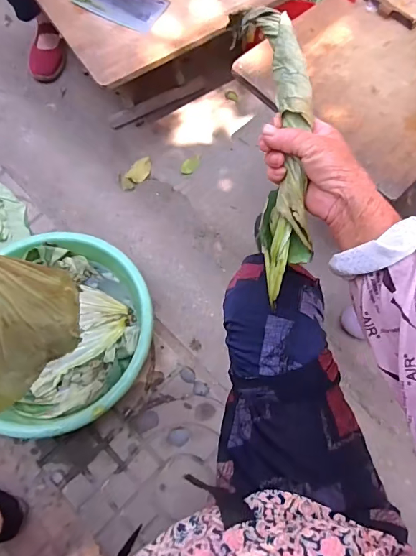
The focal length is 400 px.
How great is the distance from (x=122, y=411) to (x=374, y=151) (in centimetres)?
61.8

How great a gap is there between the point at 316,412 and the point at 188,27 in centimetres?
78.7

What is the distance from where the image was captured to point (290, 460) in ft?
1.36

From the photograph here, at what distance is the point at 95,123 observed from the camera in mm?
1111

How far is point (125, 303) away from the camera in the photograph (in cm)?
77.9

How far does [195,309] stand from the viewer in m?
0.82

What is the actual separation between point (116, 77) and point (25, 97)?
1.430 ft

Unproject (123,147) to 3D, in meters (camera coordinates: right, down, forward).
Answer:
(-0.220, -0.339, 1.042)

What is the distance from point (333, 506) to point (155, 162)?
86.0 cm

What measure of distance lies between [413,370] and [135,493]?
21.99 inches

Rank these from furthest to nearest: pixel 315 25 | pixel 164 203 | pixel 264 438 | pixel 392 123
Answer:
pixel 164 203
pixel 315 25
pixel 392 123
pixel 264 438

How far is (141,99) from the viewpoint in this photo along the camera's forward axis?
42.09 inches

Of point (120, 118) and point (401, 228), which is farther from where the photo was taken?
point (120, 118)

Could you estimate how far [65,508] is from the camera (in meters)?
0.71

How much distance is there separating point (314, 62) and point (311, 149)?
351 millimetres

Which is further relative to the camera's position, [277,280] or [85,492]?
[85,492]

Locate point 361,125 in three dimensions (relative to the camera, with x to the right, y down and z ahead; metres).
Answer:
(0.228, -0.228, 0.583)

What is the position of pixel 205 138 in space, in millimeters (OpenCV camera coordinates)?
(-6, -372, 1059)

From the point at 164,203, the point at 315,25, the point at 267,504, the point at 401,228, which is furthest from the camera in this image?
the point at 164,203

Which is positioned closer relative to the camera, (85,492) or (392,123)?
(392,123)

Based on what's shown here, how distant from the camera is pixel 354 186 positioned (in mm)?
356

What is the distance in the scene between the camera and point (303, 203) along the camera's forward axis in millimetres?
393

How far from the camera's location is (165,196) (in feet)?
3.30
